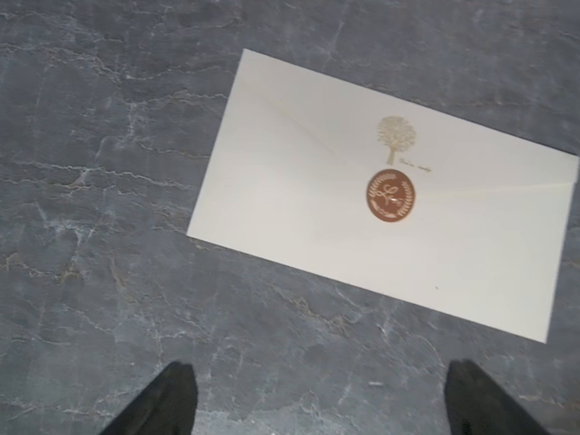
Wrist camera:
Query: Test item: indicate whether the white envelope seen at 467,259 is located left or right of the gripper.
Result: right
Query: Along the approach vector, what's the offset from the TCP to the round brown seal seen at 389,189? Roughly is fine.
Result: 12 centimeters
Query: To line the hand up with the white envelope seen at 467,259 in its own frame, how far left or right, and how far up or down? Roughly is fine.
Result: right by 9 centimeters / down by 5 centimeters
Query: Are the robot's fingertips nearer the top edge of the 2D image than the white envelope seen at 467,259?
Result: no
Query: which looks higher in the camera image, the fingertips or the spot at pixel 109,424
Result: the fingertips
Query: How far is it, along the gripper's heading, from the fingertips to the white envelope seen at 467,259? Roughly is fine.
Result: 10 centimeters
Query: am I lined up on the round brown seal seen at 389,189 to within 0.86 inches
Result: no
